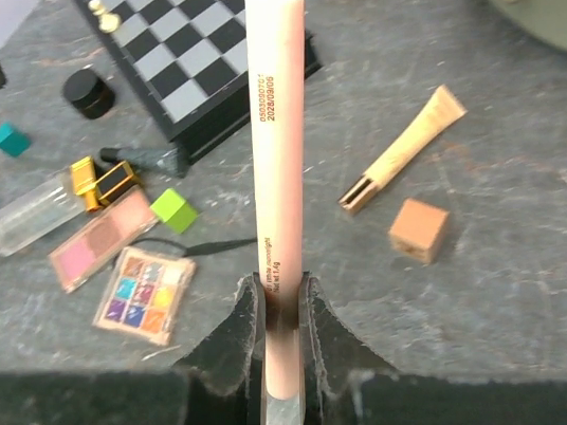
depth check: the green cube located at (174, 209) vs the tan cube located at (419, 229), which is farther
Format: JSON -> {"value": "green cube"}
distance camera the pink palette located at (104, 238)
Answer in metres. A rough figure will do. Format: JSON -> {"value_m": 0.41}
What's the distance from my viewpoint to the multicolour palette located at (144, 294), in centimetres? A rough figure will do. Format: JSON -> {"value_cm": 37}
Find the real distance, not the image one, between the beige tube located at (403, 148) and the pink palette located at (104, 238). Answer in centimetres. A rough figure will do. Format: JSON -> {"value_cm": 27}
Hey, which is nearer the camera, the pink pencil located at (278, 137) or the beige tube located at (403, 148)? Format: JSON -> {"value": "pink pencil"}
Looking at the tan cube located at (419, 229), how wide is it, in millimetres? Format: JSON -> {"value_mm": 35}
